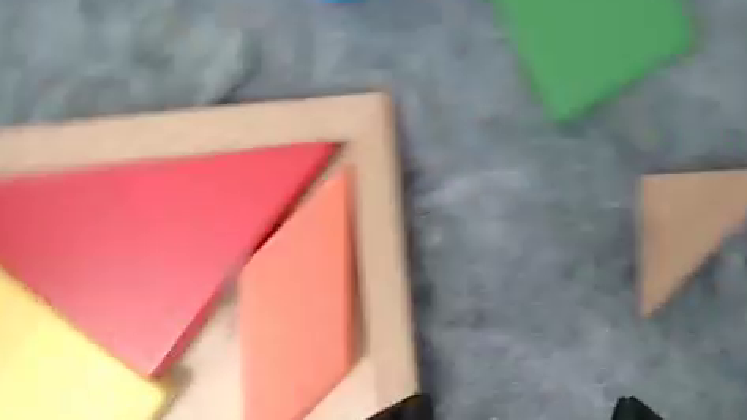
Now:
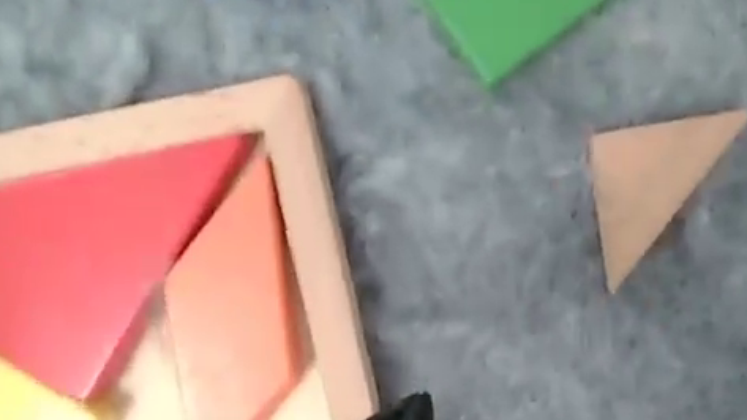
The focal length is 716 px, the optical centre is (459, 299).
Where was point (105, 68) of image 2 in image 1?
[203, 67]
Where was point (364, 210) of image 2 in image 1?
[428, 223]
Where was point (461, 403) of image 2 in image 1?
[494, 404]
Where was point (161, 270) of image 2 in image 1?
[237, 261]
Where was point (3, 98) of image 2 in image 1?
[104, 84]
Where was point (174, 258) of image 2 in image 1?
[251, 251]
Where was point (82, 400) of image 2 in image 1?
[149, 374]
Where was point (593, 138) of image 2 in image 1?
[642, 178]
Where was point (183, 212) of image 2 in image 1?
[266, 210]
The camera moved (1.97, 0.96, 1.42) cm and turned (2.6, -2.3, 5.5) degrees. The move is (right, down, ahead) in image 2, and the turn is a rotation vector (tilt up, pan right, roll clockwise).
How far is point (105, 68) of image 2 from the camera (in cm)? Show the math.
In image 1: (203, 67)
Lens distortion: small
Corrected for the turn = (203, 67) rotated by (-2.6, 2.3, -5.5) degrees = (219, 129)
Disparity in x = 219 − 105 = 114 px
Pixels from centre = 219 − 459 = -240 px
Depth = (focal length × move right − pixels from centre × move ahead) / disparity = (716 × 1.97 − (-240) × 1.42) / 114 = (1410.52 − (-340.8)) / 114 = 1751.32 / 114 = 15.4 cm
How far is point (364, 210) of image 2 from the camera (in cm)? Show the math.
In image 1: (428, 223)
Lens distortion: small
Corrected for the turn = (428, 223) rotated by (-2.6, 2.3, -5.5) degrees = (451, 258)
Disparity in x = 451 − 364 = 87 px
Pixels from centre = 451 − 459 = -8 px
Depth = (focal length × move right − pixels from centre × move ahead) / disparity = (716 × 1.97 − (-8) × 1.42) / 87 = (1410.52 − (-11.36)) / 87 = 1421.88 / 87 = 16.3 cm
